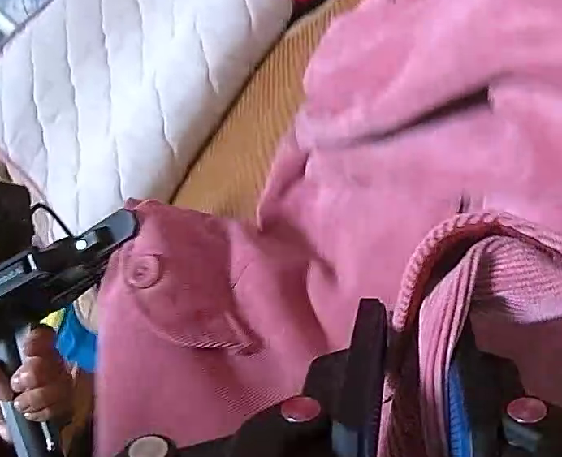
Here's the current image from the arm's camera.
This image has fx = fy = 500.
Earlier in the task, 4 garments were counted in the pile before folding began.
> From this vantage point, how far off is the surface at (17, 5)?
I'd estimate 1.149 meters.
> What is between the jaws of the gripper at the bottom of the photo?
A fold of pink ribbed fabric
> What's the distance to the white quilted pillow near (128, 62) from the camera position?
Depth: 0.852 meters.
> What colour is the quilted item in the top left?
The quilted item is white.
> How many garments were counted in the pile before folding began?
4 garments
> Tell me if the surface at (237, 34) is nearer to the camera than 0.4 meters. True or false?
False
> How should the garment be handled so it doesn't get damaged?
Grip the fabric gently and lift it slowly so that it doesn't snag or stretch.
